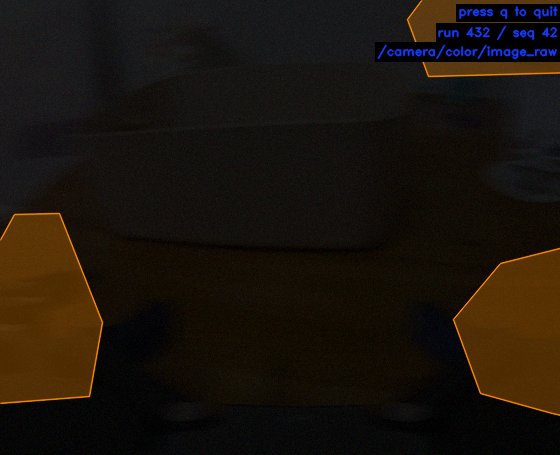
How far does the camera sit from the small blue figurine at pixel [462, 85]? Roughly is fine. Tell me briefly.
55 centimetres, roughly.
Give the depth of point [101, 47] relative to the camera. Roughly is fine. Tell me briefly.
Point [101, 47] sits about 70 centimetres away.
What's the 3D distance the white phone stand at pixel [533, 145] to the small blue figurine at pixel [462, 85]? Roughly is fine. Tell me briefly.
Around 31 centimetres.
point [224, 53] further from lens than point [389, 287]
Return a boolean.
true
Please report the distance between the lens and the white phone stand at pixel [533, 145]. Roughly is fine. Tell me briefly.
Depth: 30 centimetres.
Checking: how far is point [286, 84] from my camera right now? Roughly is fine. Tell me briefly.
39 centimetres.
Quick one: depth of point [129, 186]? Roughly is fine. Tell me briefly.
Its depth is about 29 centimetres.
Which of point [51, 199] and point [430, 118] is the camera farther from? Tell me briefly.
Point [430, 118] is more distant.
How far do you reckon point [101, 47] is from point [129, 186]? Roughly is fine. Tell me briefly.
It's about 61 centimetres.
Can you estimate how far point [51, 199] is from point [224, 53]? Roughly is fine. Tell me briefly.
About 44 centimetres.
